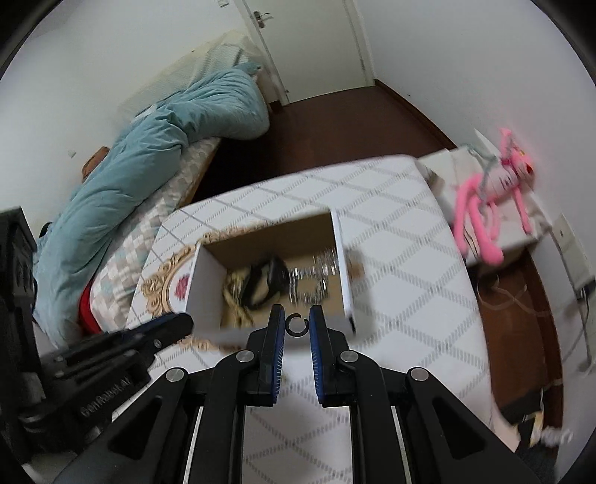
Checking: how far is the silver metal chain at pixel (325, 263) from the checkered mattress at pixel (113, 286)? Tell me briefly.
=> Just about 0.466 meters.
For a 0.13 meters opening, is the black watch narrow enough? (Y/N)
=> Y.
